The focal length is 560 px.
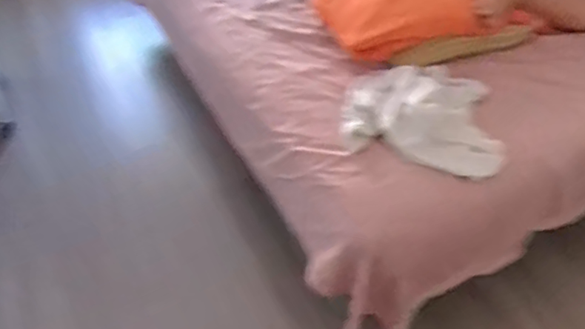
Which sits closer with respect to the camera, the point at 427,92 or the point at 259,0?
the point at 427,92

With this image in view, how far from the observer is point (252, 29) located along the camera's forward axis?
1.45 meters

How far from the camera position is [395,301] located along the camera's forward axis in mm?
1255

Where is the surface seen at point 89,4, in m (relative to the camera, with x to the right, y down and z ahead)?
(-0.798, -0.629, 2.190)

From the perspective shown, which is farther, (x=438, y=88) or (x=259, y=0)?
(x=259, y=0)

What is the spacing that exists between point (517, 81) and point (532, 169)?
0.25 meters

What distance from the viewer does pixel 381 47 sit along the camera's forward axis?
127.5 cm

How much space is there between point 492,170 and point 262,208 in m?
0.55

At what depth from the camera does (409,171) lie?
1102mm

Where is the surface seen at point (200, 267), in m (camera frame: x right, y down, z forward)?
(-0.246, 0.274, 1.488)

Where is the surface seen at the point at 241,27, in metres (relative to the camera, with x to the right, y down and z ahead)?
(-0.135, -0.363, 1.482)

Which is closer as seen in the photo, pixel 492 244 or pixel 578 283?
pixel 492 244

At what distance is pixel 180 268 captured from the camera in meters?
1.51

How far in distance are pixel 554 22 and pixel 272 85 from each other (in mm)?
720

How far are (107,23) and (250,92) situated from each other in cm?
123.7

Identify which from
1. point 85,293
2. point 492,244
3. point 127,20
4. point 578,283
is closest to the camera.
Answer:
point 492,244

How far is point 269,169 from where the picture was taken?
135.4 cm

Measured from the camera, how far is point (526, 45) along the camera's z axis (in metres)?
1.38

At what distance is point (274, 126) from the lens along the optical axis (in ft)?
4.19

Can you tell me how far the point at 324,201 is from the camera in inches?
45.31

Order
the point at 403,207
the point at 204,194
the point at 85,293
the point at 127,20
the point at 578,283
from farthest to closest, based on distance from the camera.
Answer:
the point at 127,20, the point at 578,283, the point at 204,194, the point at 85,293, the point at 403,207

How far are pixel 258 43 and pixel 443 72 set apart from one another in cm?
45.5

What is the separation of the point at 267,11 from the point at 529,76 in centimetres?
65.7
